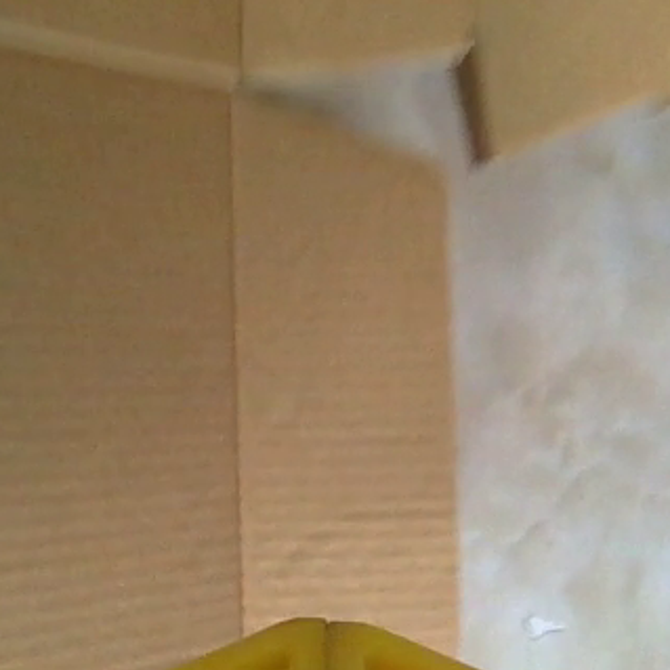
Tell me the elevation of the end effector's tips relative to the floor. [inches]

around 3.5 inches

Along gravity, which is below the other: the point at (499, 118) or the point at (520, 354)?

the point at (520, 354)

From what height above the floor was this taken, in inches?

around 6.5 inches

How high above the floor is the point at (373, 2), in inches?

around 0.7 inches

